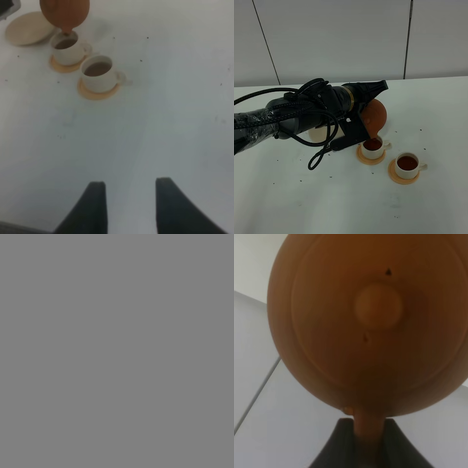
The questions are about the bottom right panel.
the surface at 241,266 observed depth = 0.251 meters
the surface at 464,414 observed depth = 0.302 meters
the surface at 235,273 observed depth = 0.261 meters
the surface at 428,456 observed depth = 0.297 meters
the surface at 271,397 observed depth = 0.318 meters
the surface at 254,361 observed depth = 0.325 meters
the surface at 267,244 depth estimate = 0.223 meters
